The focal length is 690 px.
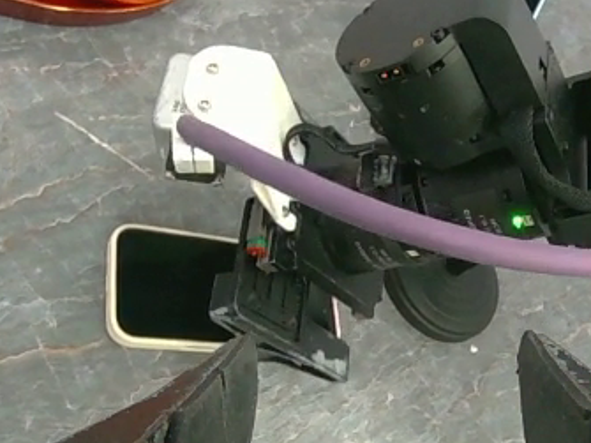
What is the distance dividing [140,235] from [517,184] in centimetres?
24.6

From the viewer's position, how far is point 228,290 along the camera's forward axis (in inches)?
12.26

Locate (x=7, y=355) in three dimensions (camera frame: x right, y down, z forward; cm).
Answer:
(-14.8, 7.0, 37.7)

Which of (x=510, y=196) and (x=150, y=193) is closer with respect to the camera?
(x=510, y=196)

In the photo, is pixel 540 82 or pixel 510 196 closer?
pixel 540 82

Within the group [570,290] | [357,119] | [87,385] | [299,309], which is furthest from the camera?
[570,290]

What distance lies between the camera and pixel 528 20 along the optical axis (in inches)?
9.98

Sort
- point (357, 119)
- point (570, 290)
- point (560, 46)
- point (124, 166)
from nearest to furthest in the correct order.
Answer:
1. point (124, 166)
2. point (357, 119)
3. point (570, 290)
4. point (560, 46)

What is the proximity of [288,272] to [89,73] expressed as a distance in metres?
0.23

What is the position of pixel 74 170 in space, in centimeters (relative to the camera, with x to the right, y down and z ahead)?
(-13.2, -3.0, 44.4)

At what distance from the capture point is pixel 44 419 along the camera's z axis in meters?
0.37

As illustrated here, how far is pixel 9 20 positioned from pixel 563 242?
37.5cm

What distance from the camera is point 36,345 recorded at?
15.17 inches

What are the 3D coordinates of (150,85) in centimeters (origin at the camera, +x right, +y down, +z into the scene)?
(-9.7, -9.3, 50.0)

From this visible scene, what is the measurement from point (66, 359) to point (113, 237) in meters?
0.08

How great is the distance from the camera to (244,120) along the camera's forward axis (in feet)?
0.94

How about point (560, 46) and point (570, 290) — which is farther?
point (560, 46)

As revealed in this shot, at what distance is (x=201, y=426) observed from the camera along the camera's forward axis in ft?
0.36

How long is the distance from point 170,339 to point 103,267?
58mm

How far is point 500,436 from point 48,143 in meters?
0.38

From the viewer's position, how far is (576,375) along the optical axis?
109mm

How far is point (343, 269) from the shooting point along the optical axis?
33.9 centimetres

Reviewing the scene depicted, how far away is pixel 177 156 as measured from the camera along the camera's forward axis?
28.7 centimetres
